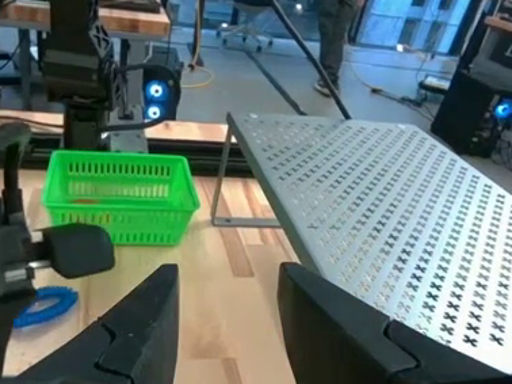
To grasp the green tray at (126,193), the jaws have to slide left.
Counting only the direction the gripper points, the green tray is ahead of the jaw tips by 41.1 cm.
